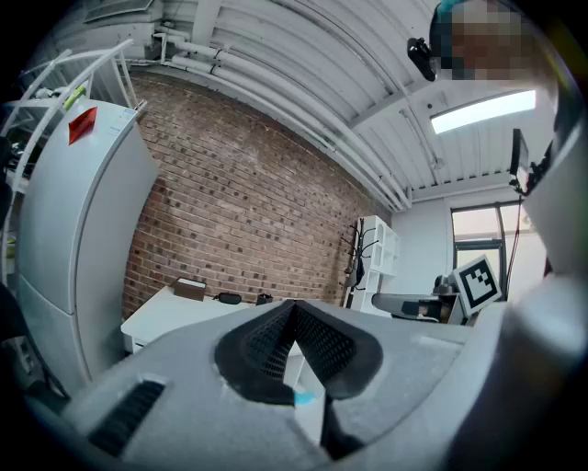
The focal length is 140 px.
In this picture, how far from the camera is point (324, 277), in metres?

1.504 m

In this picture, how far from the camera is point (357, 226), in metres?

1.773 m

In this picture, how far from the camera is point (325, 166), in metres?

1.631 m

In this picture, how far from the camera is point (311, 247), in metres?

1.432 m

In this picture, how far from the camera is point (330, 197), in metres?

1.626 m

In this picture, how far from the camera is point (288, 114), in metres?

1.165 m

